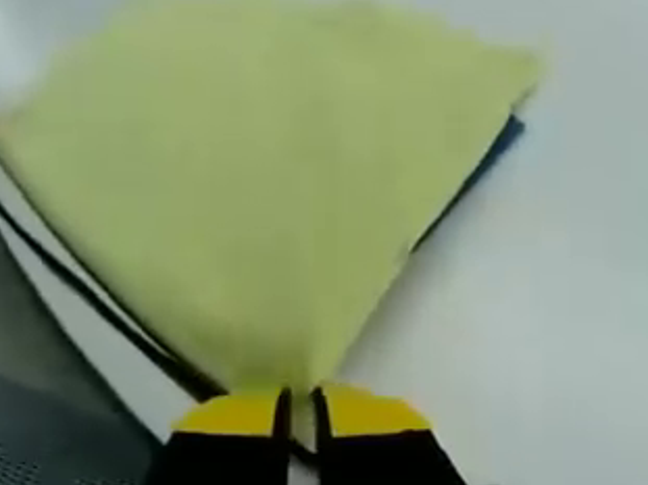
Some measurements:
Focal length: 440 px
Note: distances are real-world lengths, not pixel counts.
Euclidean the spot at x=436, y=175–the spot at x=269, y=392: 10.7 centimeters
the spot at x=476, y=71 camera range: 19.9 centimeters
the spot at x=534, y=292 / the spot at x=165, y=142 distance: 19.3 centimeters
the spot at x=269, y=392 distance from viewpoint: 11.1 centimeters
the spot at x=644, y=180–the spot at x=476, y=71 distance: 9.8 centimeters
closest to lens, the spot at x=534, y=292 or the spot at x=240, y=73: the spot at x=534, y=292
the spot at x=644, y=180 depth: 15.2 centimeters
